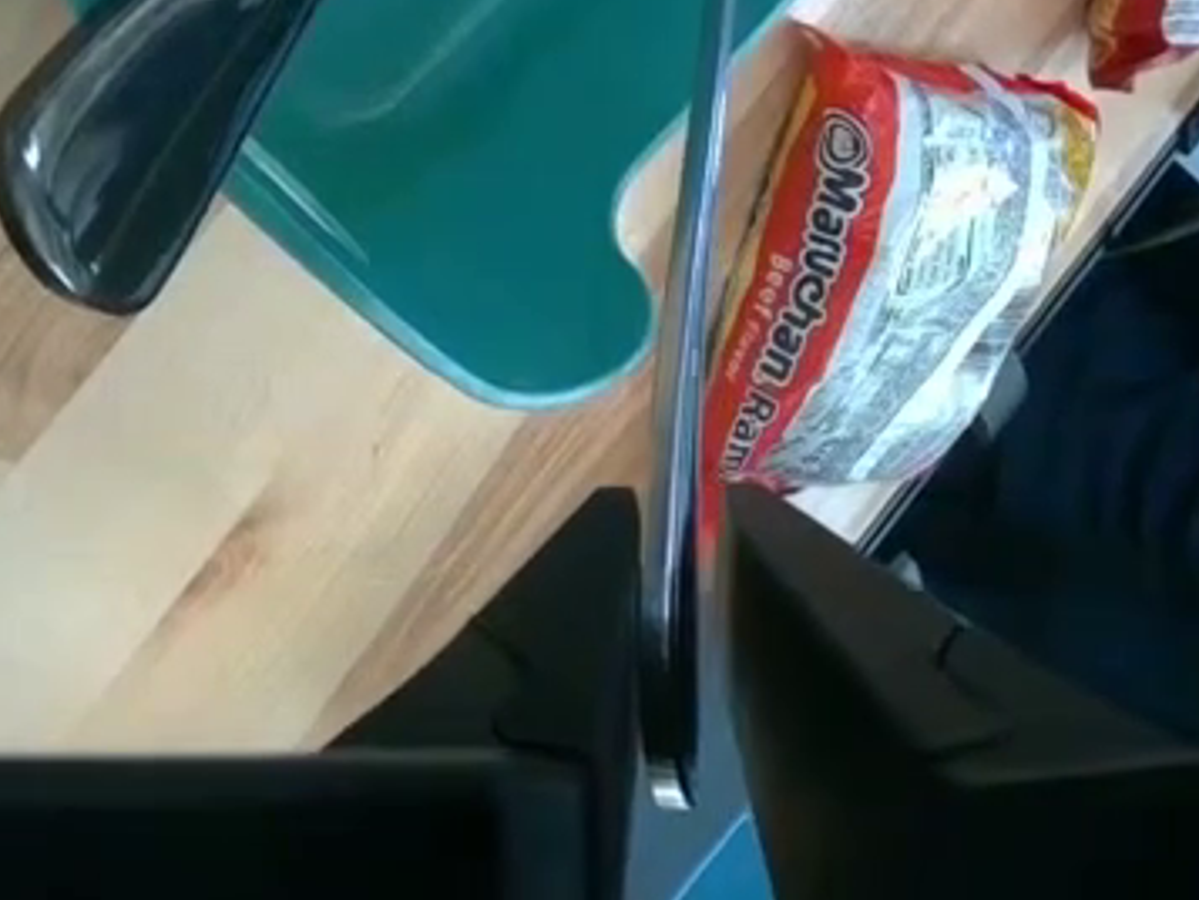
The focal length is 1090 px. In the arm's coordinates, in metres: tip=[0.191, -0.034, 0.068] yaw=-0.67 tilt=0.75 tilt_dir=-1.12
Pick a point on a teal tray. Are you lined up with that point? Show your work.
Teal tray: at (384, 169)
Going straight down, the gripper lands at: (479, 362)
Offset right in the picture ≈ 0.013 m, after correcting for the viewing angle (in raw pixels, the point is left of the landing spot)
Offset up in the picture ≈ 0.004 m
Picture right, in the arm's axes = (cos(yaw), sin(yaw)) = (cos(-0.67), sin(-0.67)) = (0.784, -0.621)
Picture up, in the arm's axes = (-sin(yaw), cos(yaw)) = (0.621, 0.784)
Move = offset right × picture right + offset up × picture up = 0.013 × (0.784, -0.621) + 0.004 × (0.621, 0.784) = (0.013, -0.005) m
Target = tip + move = (0.191, -0.034) + (0.013, -0.005) = (0.204, -0.039) m
Distance to move = √(0.013² + (-0.005)²) = 0.014 m
Lined up (within 0.02 m)? 0.014 < 0.02, so yes
